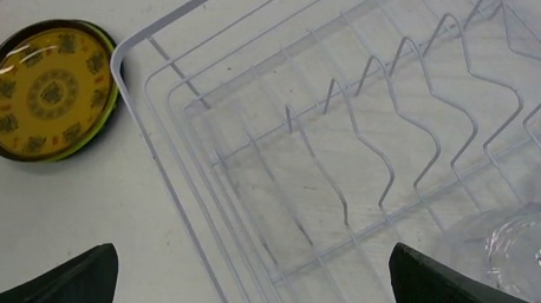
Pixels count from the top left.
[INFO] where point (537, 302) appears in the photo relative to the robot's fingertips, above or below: Below
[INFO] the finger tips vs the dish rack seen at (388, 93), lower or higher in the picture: Lower
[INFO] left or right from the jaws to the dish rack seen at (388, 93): Right
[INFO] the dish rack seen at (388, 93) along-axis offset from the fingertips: 0.228 m
